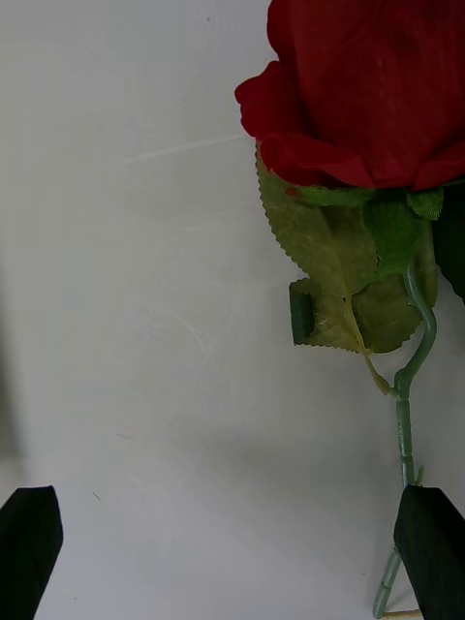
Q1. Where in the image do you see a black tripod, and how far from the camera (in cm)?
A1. I don't see the black tripod anywhere in the frame.

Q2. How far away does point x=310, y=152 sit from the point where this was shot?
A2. It's 9.1 centimetres away.

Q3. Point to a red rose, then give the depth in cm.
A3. x=362, y=93, 8.4 centimetres

